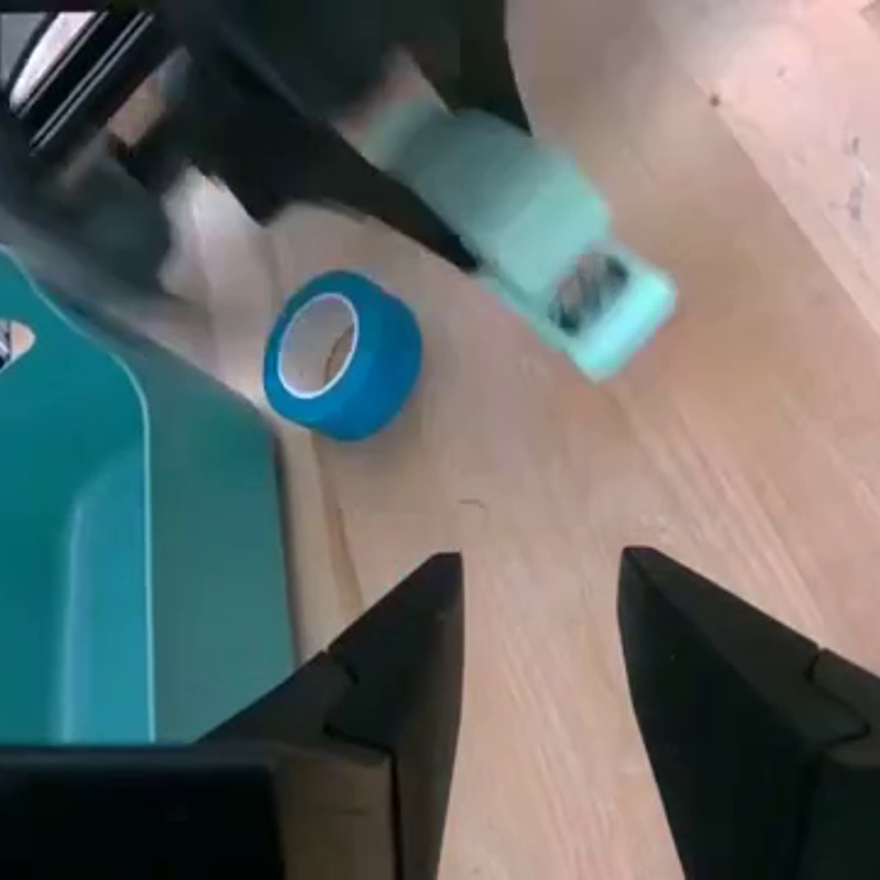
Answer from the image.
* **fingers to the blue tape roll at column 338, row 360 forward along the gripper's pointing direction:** 203 mm
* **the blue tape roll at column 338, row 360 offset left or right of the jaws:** 60 mm left
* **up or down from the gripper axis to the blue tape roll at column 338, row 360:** down
